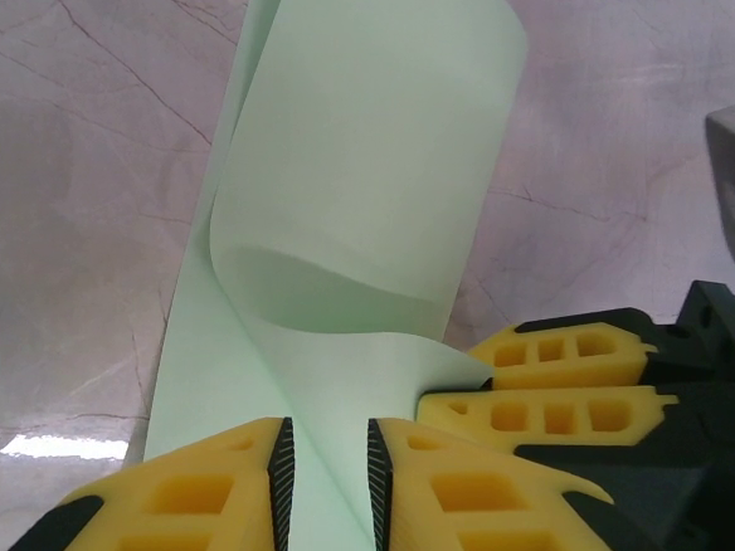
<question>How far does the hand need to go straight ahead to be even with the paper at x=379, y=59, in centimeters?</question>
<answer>8.5 centimeters</answer>
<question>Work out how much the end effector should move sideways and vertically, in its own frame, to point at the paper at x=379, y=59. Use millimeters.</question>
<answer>right: 15 millimeters, then up: 61 millimeters</answer>
